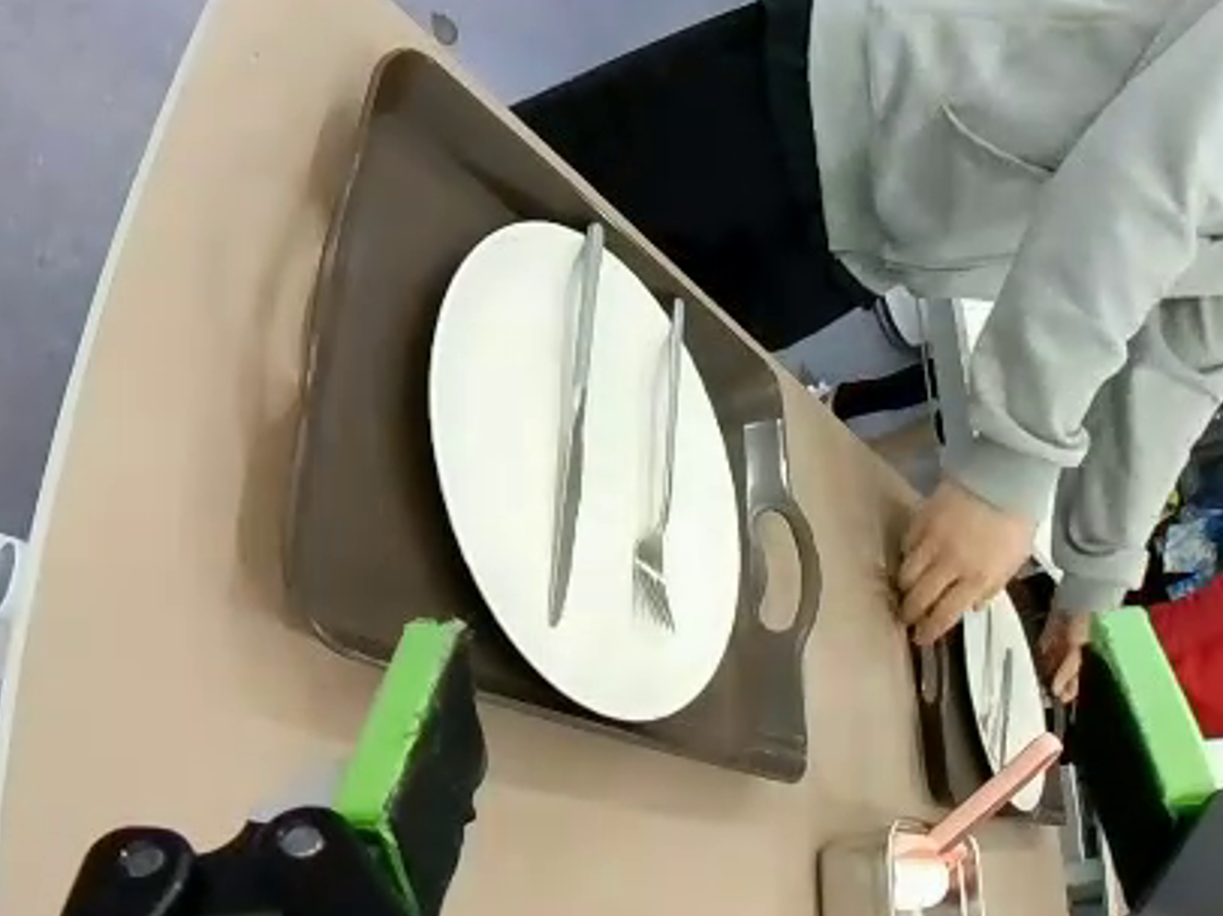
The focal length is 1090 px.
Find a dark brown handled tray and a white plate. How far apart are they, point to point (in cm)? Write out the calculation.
Dark brown handled tray: pixel (447, 173), depth ≈ 52.7 cm
White plate: pixel (501, 369), depth ≈ 49.8 cm
Gap across the image ≈ 10.3 cm
Depth gap = 52.7 - 49.8 = 2.9 cm
Straight-line distance = √(gap across the image² + depth gap²) = √(10.3² + 2.9²) = 10.7 cm
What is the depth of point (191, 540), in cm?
33.7
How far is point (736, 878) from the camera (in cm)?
56.4
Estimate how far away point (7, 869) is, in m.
0.232
